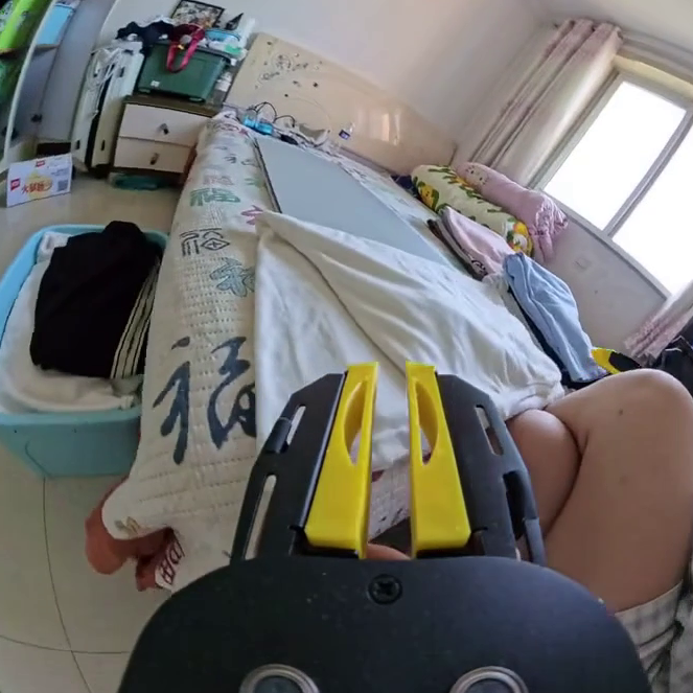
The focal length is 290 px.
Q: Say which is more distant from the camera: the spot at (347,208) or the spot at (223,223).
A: the spot at (347,208)
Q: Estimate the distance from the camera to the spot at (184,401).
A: 8.4 inches
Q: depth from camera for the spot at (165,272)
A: 13.7 inches
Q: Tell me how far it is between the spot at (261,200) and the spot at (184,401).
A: 20.7 inches
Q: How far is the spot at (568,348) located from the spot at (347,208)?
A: 27.4 inches
